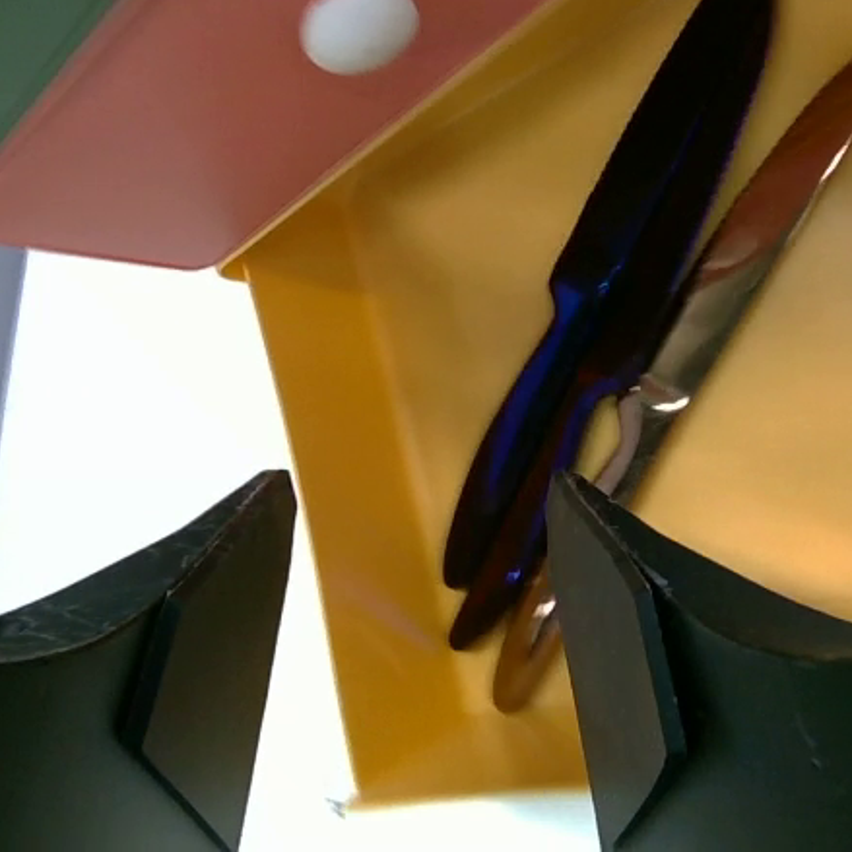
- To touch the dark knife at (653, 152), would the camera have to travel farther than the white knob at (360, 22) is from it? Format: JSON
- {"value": "yes"}
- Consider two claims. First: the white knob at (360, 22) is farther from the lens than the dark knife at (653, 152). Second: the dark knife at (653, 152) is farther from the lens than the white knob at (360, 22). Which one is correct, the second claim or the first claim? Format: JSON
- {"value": "the second claim"}
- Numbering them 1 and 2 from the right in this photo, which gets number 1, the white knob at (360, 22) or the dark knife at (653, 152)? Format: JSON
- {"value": "the dark knife"}
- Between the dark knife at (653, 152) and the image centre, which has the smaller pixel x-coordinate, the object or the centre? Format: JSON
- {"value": "the centre"}
